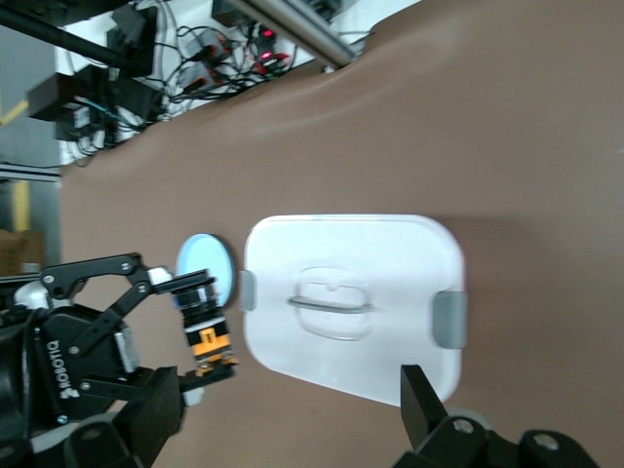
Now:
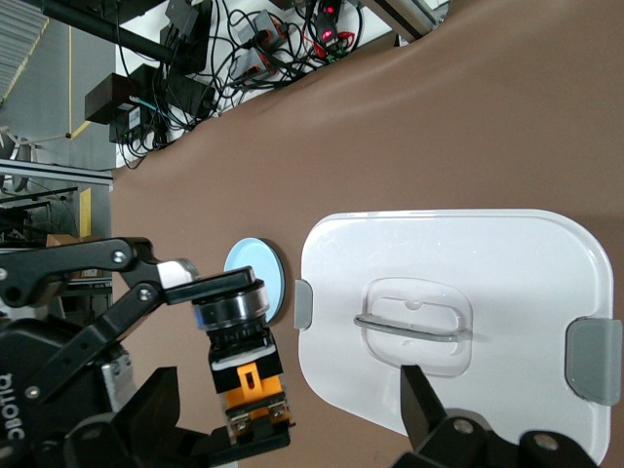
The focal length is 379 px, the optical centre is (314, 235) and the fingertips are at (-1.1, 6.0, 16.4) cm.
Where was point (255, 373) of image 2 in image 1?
[212, 334]
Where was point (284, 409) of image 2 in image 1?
[231, 355]
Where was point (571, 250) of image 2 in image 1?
[435, 244]
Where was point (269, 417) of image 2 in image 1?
[221, 360]
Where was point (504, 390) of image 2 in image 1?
[393, 346]
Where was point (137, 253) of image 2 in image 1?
[137, 264]
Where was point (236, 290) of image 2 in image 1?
[199, 284]
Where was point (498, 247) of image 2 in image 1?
[390, 243]
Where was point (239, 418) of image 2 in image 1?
[203, 361]
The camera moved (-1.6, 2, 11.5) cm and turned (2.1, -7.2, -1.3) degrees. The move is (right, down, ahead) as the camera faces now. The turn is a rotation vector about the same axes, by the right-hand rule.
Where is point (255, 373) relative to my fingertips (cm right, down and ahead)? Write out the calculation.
Match in image 1: (212, 334)
Lens distortion: small
With the camera's turn undone = (212, 334) rotated by (-2.1, 7.2, 1.3) degrees = (259, 344)
Parallax in y = 344 - 373 = -29 px
Pixels from centre = 344 - 235 = 109 px
Depth = (focal length * move down - pixels from centre * move ahead) / parallax = (379 * 2 - 109 * 11.5) / (-29) = (758 - 1253.5) / (-29) = -495.5 / (-29) = 17.1 cm
Right of the camera = (x - centre x) * depth / focal length = (255 - 314) * 17.1 / 379 = -2.7 cm
Down from the camera = (y - centre y) * depth / focal length = (373 - 235) * 17.1 / 379 = 6.2 cm
From the fingertips = (right, down, depth) - fingertips = (-2.7, 6.2, 17.1) - (-1.1, 6.0, 16.4) = (-1.6, 0.2, 0.7) cm
Is that point where the fingertips would close? maybe
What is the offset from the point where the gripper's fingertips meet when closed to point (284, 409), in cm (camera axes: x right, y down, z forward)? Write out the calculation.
Match in image 1: (231, 355)
Lens distortion: small
With the camera's turn undone = (231, 355) rotated by (-2.1, 7.2, 1.3) degrees = (276, 367)
Parallax in y = 367 - 409 = -42 px
Pixels from centre = 367 - 235 = 132 px
Depth = (focal length * move down - pixels from centre * move ahead) / parallax = (379 * 2 - 132 * 11.5) / (-42) = (758 - 1518) / (-42) = -760 / (-42) = 18.1 cm
Right of the camera = (x - centre x) * depth / focal length = (284 - 314) * 18.1 / 379 = -1.4 cm
Down from the camera = (y - centre y) * depth / focal length = (409 - 235) * 18.1 / 379 = 8.3 cm
From the fingertips = (right, down, depth) - fingertips = (-1.4, 8.3, 18.1) - (-1.1, 6.0, 16.4) = (-0.3, 2.3, 1.7) cm
Is that point where the fingertips would close? no
